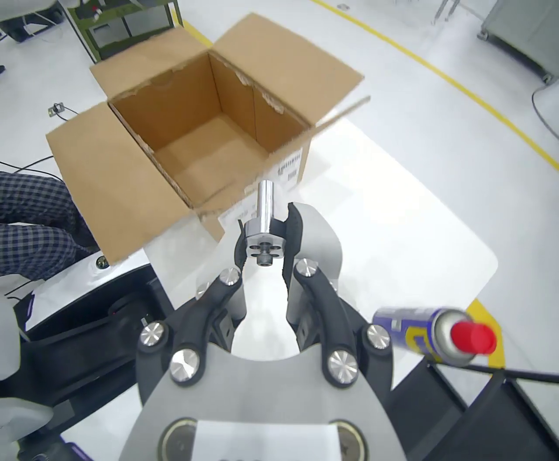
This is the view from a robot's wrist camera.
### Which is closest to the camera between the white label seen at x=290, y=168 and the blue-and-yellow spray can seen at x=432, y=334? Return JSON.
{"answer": "blue-and-yellow spray can"}

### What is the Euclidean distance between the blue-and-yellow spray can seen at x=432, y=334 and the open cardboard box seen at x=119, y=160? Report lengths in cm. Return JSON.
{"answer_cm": 48.9}

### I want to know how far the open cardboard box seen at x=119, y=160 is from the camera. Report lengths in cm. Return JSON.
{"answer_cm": 31.8}

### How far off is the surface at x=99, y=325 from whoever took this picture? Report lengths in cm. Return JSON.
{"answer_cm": 63.3}

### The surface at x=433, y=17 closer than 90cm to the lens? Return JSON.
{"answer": false}

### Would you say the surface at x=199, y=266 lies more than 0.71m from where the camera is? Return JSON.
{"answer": false}

